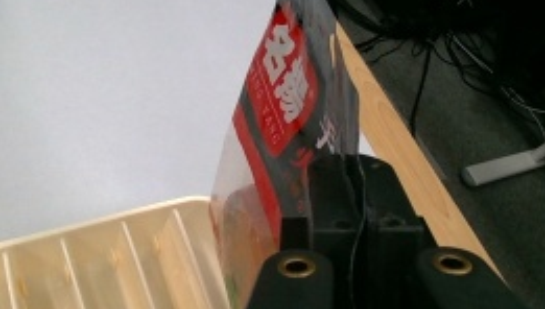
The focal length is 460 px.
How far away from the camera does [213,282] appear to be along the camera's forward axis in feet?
0.805

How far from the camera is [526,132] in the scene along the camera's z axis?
1.671m

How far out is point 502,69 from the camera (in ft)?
5.667

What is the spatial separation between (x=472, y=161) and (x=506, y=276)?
1.297 ft

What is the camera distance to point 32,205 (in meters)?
0.286

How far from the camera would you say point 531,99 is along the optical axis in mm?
1759

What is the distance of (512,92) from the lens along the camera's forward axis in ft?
5.700

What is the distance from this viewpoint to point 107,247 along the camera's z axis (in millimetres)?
263

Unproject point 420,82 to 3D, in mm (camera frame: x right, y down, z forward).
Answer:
(537, -260, 1607)

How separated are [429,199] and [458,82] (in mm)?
1421

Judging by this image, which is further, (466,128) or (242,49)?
(466,128)

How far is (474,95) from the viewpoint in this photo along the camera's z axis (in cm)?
168.5

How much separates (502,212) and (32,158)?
4.659 ft

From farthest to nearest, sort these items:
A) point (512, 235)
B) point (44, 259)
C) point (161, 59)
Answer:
1. point (512, 235)
2. point (161, 59)
3. point (44, 259)

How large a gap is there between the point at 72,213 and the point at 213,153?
0.107 meters

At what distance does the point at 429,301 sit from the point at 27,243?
0.213m

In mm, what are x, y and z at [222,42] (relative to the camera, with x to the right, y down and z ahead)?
(-44, -101, 416)

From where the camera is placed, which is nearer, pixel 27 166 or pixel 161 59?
pixel 27 166

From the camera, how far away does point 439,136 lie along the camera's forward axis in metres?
1.485

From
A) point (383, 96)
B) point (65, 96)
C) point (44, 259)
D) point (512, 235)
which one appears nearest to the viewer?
point (44, 259)

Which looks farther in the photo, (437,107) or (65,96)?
(437,107)

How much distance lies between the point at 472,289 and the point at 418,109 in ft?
5.076

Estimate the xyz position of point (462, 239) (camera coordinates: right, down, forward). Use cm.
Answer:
(17.7, 7.9, 40.9)
